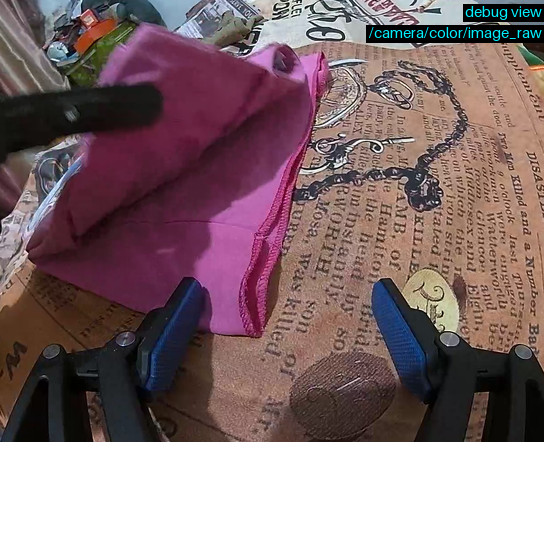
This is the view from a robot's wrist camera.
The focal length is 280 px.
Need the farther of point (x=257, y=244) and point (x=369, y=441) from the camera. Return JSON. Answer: {"result": "point (x=257, y=244)"}
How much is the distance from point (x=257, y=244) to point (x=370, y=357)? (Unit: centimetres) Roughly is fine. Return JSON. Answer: {"result_cm": 7}
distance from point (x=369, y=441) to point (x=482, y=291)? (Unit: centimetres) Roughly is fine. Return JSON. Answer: {"result_cm": 9}
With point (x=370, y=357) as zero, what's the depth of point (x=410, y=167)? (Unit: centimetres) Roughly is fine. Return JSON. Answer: {"result_cm": 6}
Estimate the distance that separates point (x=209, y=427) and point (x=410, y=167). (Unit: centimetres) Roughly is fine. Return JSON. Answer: {"result_cm": 17}
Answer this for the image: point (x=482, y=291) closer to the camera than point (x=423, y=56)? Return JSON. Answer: {"result": true}
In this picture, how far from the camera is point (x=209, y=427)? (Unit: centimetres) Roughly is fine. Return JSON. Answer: {"result_cm": 8}
